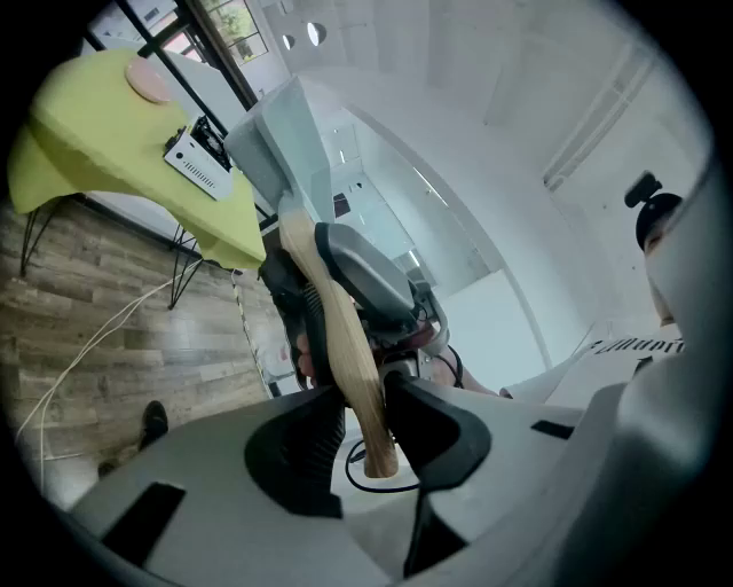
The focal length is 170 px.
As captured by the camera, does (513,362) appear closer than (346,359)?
No

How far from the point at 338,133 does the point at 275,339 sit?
13.917 ft

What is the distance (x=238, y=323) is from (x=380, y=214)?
3.585 meters

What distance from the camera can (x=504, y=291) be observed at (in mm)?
1375

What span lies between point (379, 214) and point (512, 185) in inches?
112.27

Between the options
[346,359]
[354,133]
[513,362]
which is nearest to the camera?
[346,359]

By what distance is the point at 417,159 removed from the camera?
165.8 cm

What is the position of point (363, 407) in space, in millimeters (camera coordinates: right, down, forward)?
(-2, 69, 93)

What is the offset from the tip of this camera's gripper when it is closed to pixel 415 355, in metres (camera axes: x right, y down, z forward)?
(0.035, 0.003, 0.038)

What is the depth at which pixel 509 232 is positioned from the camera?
1.342m

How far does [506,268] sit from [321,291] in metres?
1.819

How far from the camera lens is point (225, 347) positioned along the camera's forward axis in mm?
1131

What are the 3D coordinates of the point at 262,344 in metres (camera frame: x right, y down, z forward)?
(-1.066, 0.526, 1.574)

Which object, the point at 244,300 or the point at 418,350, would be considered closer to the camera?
the point at 418,350

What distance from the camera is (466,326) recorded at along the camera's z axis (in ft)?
4.591

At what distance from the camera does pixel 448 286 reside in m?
3.395

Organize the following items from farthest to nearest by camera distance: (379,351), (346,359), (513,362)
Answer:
1. (513,362)
2. (379,351)
3. (346,359)

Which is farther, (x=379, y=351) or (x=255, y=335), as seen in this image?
(x=255, y=335)

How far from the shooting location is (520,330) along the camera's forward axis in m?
1.333

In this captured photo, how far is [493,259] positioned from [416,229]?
2422 millimetres

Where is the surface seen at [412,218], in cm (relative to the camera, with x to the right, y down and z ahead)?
(101.7, -166.5, 360.1)

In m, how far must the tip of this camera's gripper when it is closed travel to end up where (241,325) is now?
1.823

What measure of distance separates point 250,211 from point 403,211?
3560 mm

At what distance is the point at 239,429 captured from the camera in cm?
4.8

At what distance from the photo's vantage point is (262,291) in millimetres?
2057

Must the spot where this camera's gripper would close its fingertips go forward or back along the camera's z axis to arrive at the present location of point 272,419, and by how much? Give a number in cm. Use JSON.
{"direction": "back", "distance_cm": 5.2}

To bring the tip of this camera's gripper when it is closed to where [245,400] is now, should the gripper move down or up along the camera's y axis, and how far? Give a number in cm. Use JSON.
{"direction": "down", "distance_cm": 83.6}
